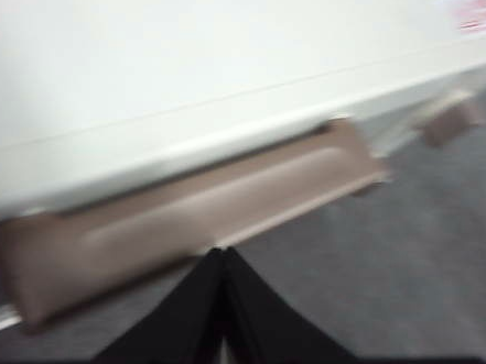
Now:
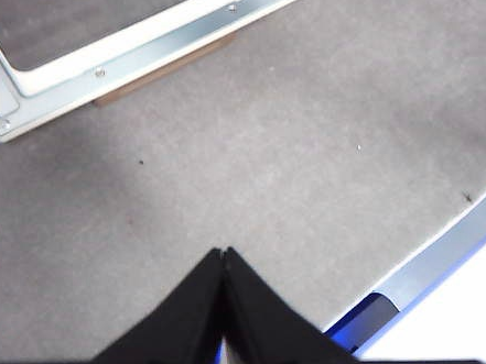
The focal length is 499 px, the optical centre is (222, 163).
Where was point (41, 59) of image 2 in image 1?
out of view
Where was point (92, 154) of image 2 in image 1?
out of view
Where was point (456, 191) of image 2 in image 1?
out of view
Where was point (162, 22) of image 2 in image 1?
out of view
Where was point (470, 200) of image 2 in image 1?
out of view
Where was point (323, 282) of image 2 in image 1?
out of view
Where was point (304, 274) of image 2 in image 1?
out of view
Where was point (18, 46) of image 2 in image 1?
out of view
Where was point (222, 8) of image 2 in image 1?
out of view
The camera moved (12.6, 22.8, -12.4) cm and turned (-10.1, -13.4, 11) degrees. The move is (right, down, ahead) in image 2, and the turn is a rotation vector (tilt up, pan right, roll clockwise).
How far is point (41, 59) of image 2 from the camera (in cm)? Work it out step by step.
In image 1: out of view, so can't triangulate
Estimated depth ~ 41.7 cm
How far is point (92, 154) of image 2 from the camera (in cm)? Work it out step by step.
In image 1: out of view, so can't triangulate
Estimated depth ~ 39.4 cm
